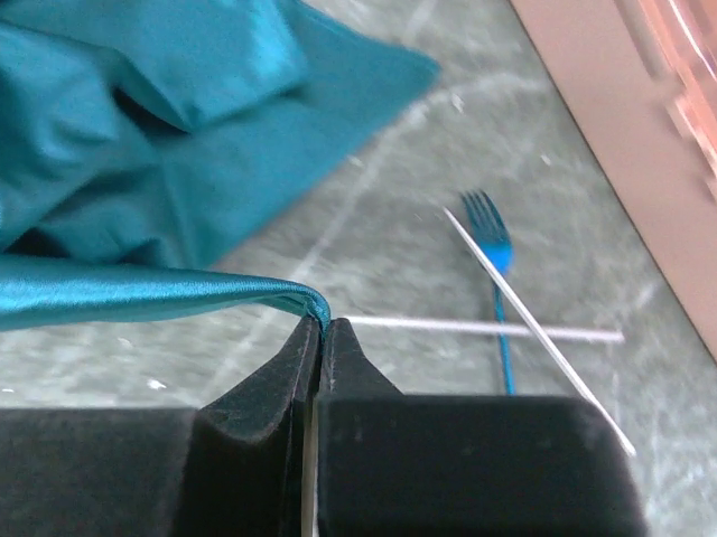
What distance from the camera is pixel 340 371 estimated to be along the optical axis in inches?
3.81

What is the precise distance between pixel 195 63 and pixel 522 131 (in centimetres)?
22.4

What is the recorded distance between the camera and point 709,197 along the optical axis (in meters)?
0.28

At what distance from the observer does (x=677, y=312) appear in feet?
1.24

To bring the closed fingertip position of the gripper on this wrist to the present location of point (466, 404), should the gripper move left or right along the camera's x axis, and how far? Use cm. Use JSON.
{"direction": "right", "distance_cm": 1.7}

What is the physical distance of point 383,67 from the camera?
0.32 meters

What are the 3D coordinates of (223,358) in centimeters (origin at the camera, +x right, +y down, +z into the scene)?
(-8.1, 5.4, 28.8)

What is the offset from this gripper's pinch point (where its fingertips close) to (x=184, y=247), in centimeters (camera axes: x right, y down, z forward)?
(-8.9, -3.0, 12.4)

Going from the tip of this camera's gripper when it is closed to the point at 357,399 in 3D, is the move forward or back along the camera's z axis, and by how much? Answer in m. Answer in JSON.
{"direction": "back", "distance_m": 0.114}

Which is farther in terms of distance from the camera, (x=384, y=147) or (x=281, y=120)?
(x=384, y=147)

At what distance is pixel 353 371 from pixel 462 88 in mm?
289

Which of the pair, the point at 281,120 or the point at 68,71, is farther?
the point at 281,120

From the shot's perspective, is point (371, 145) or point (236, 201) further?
point (371, 145)

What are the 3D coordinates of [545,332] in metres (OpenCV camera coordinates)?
(0.128, 0.044, 0.337)

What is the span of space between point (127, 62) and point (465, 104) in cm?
21.5

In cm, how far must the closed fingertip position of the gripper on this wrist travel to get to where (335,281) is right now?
15.9

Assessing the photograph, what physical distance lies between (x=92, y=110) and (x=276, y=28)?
0.385ft

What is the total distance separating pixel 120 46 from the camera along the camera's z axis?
265mm

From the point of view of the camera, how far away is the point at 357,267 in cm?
31.2

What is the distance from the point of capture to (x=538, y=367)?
34.4 centimetres

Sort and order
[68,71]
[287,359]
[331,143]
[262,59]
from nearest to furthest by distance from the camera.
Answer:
[287,359] → [68,71] → [262,59] → [331,143]

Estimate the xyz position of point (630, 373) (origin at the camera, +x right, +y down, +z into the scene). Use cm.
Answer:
(20.2, 7.8, 36.5)

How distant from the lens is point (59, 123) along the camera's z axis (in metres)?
0.24

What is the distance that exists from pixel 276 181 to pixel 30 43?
0.14 m

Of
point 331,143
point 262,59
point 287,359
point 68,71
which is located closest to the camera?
point 287,359

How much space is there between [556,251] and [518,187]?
0.177ft

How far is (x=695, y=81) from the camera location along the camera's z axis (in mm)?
247
